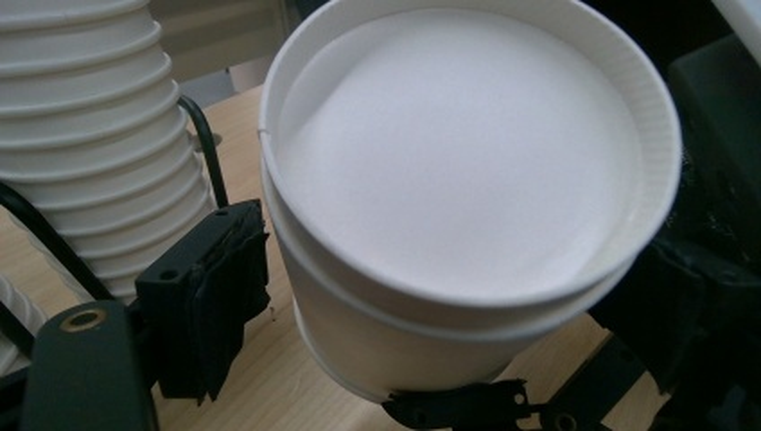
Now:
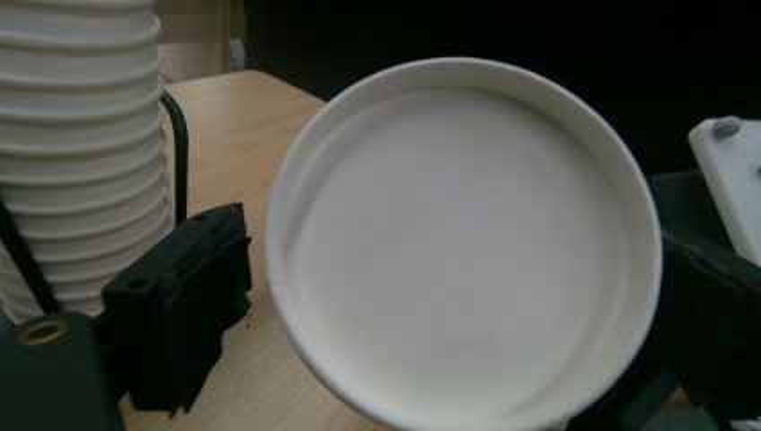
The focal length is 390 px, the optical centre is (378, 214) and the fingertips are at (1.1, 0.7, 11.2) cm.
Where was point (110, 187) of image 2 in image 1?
[145, 199]
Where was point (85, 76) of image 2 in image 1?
[89, 92]
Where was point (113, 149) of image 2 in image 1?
[138, 161]
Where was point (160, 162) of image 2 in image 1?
[194, 166]
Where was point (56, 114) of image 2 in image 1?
[72, 135]
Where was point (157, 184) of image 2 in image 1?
[193, 189]
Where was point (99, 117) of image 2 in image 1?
[113, 132]
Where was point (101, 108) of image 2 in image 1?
[113, 123]
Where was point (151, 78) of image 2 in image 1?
[161, 82]
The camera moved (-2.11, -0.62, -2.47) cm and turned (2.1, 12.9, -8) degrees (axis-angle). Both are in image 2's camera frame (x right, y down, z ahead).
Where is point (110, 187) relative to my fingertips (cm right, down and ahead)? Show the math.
Same point in image 1: (145, 199)
Lens distortion: small
Without the rotation = (145, 199) rotated by (-2.1, -12.9, 8) degrees = (10, 167)
Shift in x = 10 − 110 = -100 px
Pixels from centre = 10 − 378 = -368 px
Depth = (focal length × move right − pixels from centre × move ahead) ÷ shift = (390 × (-2.11) − (-368) × (-2.47)) ÷ (-100) = (-822.9 − 908.96) ÷ (-100) = -1731.86 ÷ (-100) = 17.3 cm
Right of the camera = (x − centre x) × depth ÷ focal length = (110 − 378) × 17.3 ÷ 390 = -11.9 cm
Down from the camera = (y − centre y) × depth ÷ focal length = (187 − 214) × 17.3 ÷ 390 = -1.2 cm
From the fingertips = (right, down, depth) − fingertips = (-11.9, -1.2, 17.3) − (1.1, 0.7, 11.2) = (-13.0, -1.9, 6.1) cm
Is that point where the fingertips would close? no
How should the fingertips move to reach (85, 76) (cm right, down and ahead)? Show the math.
Same point in image 1: (89, 92)
Lens distortion: small
Without the rotation = (89, 92) rotated by (-2.1, -12.9, 8) degrees = (-45, 28)
Shift in x = -45 − 85 = -130 px
Pixels from centre = -45 − 378 = -423 px
Depth = (focal length × move right − pixels from centre × move ahead) ÷ shift = (390 × (-2.11) − (-423) × (-2.47)) ÷ (-130) = (-822.9 − 1044.81) ÷ (-130) = -1867.71 ÷ (-130) = 14.4 cm
Right of the camera ≈ -11.0 cm
Down from the camera ≈ -5.1 cm
From the fingertips = (right, down, depth) − fingertips = (-11.0, -5.1, 14.4) − (1.1, 0.7, 11.2) = (-12.1, -5.8, 3.2) cm
Is that point where the fingertips would close? no
